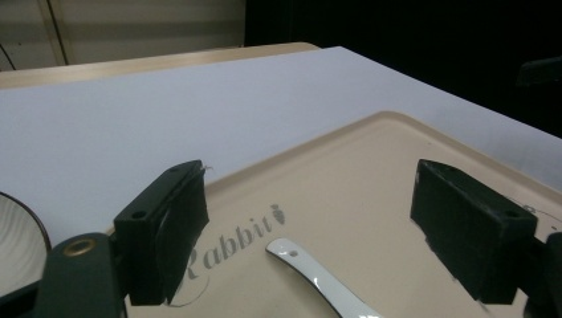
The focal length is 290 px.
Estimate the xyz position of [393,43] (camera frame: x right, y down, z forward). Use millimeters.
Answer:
(412, -430, 1057)

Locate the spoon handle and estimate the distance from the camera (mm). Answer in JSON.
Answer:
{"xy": [312, 269], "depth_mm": 176}

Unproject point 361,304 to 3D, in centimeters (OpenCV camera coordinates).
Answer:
(4.5, 8.2, 16.2)

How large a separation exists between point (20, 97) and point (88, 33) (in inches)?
46.09

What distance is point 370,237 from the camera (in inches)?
8.54

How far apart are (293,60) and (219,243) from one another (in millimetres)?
402

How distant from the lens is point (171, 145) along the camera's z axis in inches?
10.51

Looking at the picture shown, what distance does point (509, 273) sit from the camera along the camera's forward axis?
0.07 m

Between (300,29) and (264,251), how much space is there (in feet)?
4.63

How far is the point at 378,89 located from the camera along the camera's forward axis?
47.0 cm

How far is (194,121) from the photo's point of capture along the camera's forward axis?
30.4cm

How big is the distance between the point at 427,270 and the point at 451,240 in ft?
0.48

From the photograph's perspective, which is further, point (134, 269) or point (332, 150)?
point (332, 150)

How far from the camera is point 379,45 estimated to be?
1.10 meters

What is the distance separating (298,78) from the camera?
44.6cm

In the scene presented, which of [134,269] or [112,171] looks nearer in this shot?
[134,269]

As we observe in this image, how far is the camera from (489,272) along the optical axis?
0.219ft

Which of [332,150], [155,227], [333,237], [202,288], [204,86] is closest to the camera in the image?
[155,227]
